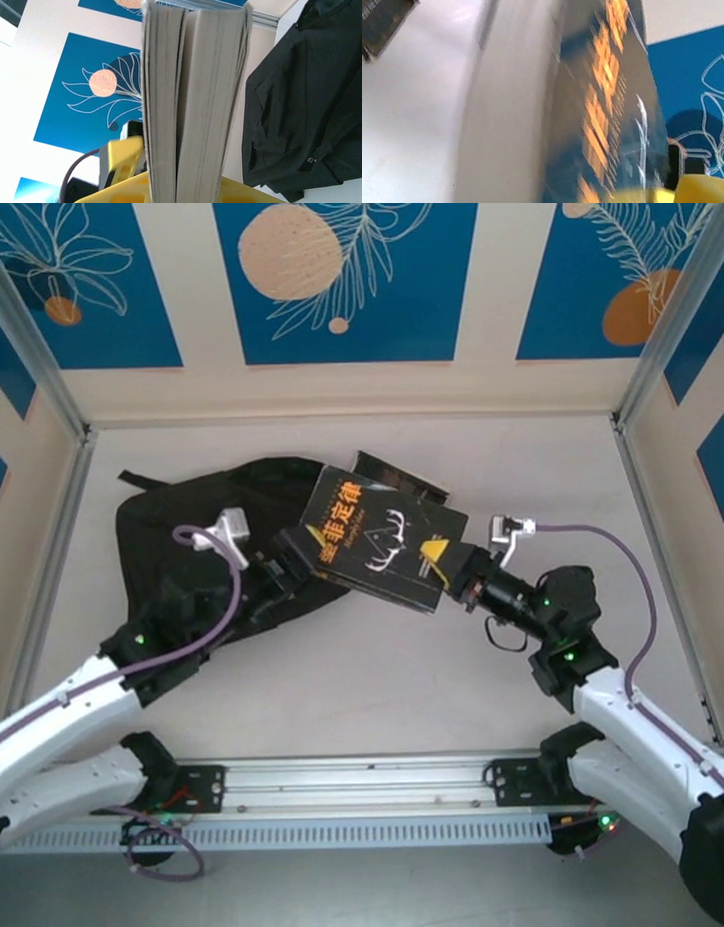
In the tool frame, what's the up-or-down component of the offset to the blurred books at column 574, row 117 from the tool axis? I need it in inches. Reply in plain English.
Measured in the wrist cam image, the blurred books at column 574, row 117's vertical distance from the end effector's aim line is 0.5 inches up.
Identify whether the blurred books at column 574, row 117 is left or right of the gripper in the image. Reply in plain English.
To line up with the blurred books at column 574, row 117, the gripper must shift right.
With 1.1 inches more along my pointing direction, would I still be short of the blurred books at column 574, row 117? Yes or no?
no
